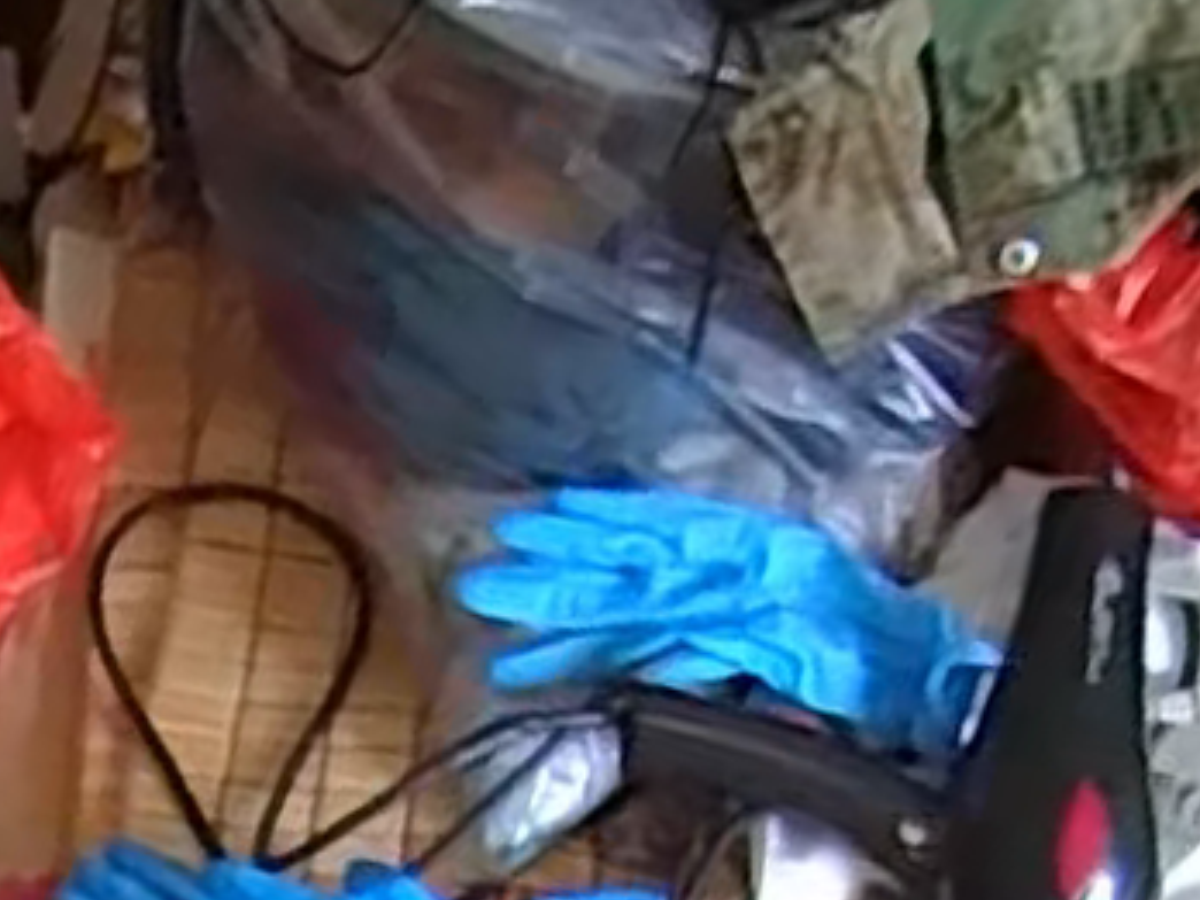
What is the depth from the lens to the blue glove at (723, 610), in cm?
89.6
